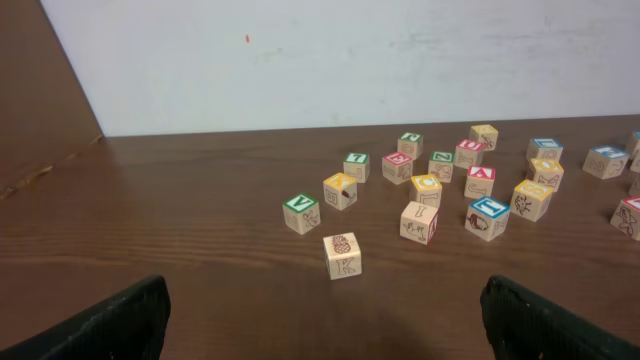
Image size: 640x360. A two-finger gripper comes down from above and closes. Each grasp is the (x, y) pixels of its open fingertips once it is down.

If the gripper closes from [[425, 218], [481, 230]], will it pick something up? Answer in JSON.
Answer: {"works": false, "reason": "finger_hits_object"}

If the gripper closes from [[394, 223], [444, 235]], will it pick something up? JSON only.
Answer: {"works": true}

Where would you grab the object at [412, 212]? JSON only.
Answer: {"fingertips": [[395, 222], [443, 238]]}

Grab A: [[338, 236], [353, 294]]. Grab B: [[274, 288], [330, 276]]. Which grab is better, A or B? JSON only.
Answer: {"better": "A", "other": "finger_hits_object"}

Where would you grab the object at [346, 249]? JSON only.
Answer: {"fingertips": [[316, 268], [368, 258]]}

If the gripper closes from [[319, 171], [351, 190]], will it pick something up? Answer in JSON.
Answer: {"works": false, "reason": "finger_hits_object"}

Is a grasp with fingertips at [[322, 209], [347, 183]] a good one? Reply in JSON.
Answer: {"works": true}

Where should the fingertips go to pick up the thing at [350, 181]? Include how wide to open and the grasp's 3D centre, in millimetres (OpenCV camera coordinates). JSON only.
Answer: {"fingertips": [[313, 192], [370, 202]], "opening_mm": 75, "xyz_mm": [23, 21, 407]}

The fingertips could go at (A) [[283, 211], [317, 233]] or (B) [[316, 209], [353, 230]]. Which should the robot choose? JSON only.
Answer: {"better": "A", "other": "finger_hits_object"}

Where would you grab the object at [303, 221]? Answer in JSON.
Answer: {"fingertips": [[281, 209], [324, 232]]}

